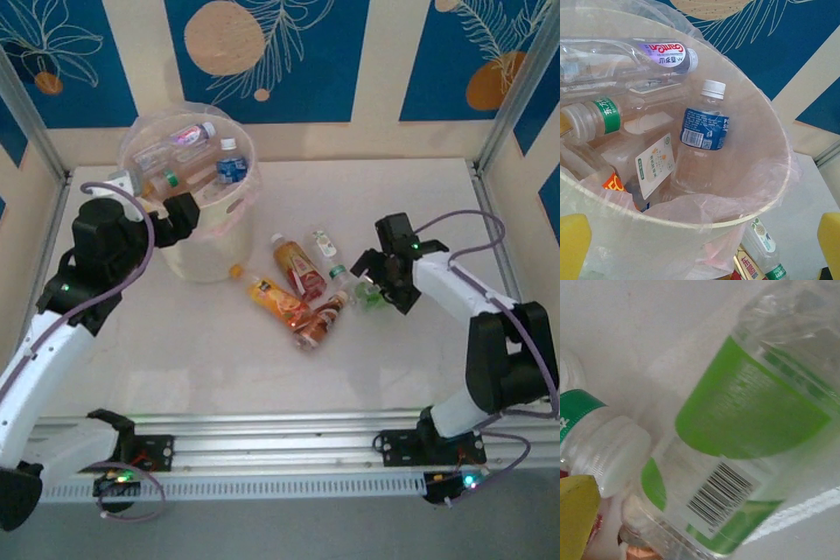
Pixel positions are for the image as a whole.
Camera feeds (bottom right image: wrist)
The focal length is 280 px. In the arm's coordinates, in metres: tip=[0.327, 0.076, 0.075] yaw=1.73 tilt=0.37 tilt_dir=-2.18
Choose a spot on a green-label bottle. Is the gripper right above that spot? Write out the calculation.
Green-label bottle: pixel (767, 405)
Where the gripper would land: (737, 485)
Offset right in the picture: about 0.010 m
Offset up in the picture: about 0.030 m
Picture right, in the arm's axes = (cos(yaw), sin(yaw)) = (cos(1.73), sin(1.73)) = (-0.159, 0.987)
Picture up, in the arm's axes = (-sin(yaw), cos(yaw)) = (-0.987, -0.159)
Move = offset right * picture right + offset up * picture up = 0.010 * (-0.159, 0.987) + 0.030 * (-0.987, -0.159) = (-0.031, 0.005) m
Goal = tip + move = (0.327, 0.076) + (-0.031, 0.005) = (0.296, 0.081) m
Length of the move = sqrt((-0.031)^2 + 0.005^2) = 0.031 m
Lined up (within 0.02 m)? 0.031 >= 0.02, so no
